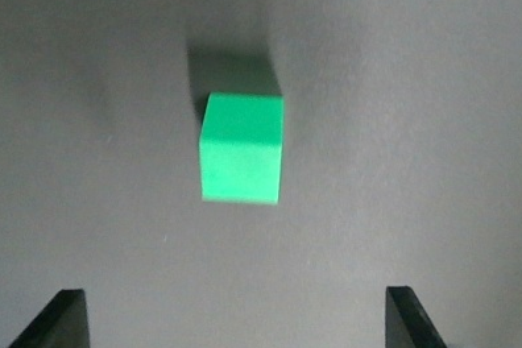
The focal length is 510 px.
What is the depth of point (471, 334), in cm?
36.4
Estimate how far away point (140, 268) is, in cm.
32.9
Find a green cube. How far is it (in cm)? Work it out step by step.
Location: (241, 141)
Edges: (238, 201), (243, 94)
Span in pixels = √((243 - 238)² + (201 - 94)²) = 107 px
True span ≈ 4.9 cm
Depth = focal length × true span / span in pixels = 510 × 4.9 / 107 = 23.4 cm
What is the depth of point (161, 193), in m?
0.283
